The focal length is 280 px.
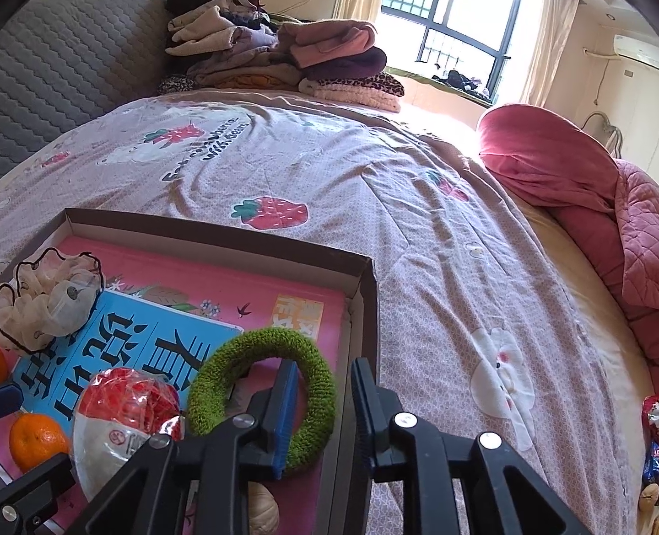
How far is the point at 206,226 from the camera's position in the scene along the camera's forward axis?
192 millimetres

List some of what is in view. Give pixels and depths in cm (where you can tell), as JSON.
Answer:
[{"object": "red quilt", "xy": [603, 214]}, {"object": "tray wall", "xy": [361, 340], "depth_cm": 15.8}, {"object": "green ring", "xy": [266, 382]}, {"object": "pink strawberry-print bedspread", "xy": [375, 180], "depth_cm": 35.1}]

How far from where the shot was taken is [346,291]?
197 mm

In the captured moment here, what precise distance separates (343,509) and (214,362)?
93 millimetres

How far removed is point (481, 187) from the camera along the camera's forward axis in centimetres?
40.8

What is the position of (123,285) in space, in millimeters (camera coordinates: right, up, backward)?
(-154, -9, -168)

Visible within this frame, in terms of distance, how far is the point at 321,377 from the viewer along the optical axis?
0.126 metres

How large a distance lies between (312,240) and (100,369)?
0.637 ft

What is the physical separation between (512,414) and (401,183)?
0.312m

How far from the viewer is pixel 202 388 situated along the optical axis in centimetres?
11.2

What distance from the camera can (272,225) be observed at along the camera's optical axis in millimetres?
254

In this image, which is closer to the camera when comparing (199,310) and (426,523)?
(426,523)

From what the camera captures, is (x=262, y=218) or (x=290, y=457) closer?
(x=290, y=457)

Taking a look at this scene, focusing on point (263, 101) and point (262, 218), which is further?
point (263, 101)

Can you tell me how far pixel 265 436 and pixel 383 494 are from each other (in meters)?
0.086

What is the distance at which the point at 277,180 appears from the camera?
312 mm

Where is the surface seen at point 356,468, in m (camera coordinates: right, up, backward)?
(0.012, -0.086, -0.098)

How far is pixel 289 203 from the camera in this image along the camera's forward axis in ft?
0.927
